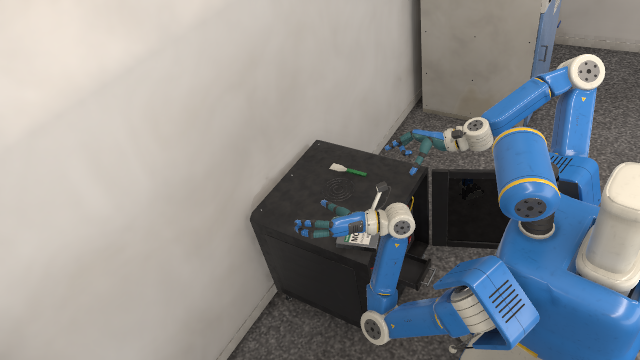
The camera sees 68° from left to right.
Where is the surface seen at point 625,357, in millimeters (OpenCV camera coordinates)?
(661, 384, 1018)

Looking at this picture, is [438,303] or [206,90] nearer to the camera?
[438,303]

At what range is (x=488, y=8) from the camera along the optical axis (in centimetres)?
249.0

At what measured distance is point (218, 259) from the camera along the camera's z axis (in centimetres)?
185.8

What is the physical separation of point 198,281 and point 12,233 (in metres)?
0.747

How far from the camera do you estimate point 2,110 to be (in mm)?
1062

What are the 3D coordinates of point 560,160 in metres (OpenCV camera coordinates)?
(0.639, -0.052, 1.250)

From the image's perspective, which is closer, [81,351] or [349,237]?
[81,351]

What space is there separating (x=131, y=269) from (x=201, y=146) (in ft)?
1.510

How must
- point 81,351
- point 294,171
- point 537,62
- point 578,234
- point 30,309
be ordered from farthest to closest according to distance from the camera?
point 537,62 → point 294,171 → point 81,351 → point 30,309 → point 578,234

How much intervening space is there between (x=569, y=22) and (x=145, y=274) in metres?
3.324

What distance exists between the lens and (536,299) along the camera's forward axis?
3.425 feet

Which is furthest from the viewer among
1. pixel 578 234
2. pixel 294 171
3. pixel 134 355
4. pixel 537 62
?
pixel 537 62

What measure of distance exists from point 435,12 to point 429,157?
32.63 inches

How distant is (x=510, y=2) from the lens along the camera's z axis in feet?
7.910

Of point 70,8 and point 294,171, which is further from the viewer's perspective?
point 294,171

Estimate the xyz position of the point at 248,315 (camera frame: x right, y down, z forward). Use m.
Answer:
(-0.326, 0.618, 2.148)

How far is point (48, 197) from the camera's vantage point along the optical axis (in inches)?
47.42

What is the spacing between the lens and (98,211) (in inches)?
52.75

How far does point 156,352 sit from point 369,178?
102.9cm

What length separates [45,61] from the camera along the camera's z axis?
111.3cm

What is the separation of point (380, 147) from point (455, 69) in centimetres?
64.5

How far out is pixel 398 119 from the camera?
10.038 ft
